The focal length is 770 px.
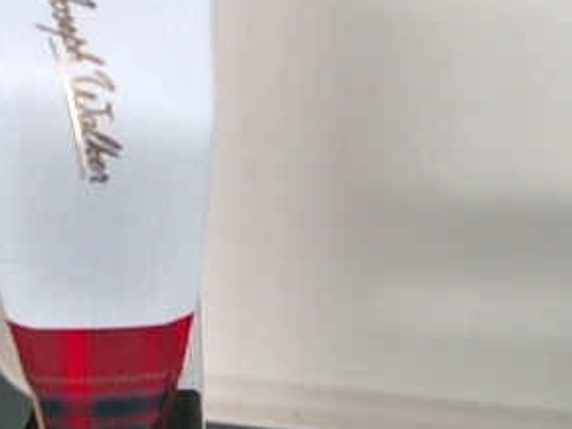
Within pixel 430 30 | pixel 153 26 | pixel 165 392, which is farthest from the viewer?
pixel 430 30

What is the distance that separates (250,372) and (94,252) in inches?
10.92

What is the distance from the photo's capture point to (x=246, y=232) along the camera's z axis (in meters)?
0.35

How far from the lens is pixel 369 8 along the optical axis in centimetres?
32.1

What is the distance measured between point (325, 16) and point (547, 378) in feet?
0.63

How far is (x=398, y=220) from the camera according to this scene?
34.8cm

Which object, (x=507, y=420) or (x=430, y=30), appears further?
(x=507, y=420)

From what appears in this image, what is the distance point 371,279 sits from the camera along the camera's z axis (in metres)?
0.35

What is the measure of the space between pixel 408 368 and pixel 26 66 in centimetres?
30.7

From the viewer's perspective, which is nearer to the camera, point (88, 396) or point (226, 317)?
point (88, 396)

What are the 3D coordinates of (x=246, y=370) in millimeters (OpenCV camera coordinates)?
(-20, 73, 366)

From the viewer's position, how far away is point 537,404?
0.38 metres

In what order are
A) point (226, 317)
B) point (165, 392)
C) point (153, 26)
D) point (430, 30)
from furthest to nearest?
point (226, 317), point (430, 30), point (165, 392), point (153, 26)

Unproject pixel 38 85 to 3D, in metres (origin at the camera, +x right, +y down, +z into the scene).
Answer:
(-0.029, -0.015, 0.087)

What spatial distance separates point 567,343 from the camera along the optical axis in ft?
1.20

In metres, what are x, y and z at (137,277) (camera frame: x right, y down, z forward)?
(-0.020, 0.008, 0.100)

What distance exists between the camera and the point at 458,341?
36.5 centimetres

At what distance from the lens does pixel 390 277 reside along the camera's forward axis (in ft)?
1.17

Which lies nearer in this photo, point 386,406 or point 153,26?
point 153,26

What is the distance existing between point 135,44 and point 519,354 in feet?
1.04

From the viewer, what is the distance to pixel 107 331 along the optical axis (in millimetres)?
102

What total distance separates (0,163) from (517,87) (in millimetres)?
279

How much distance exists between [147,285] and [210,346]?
0.874 feet
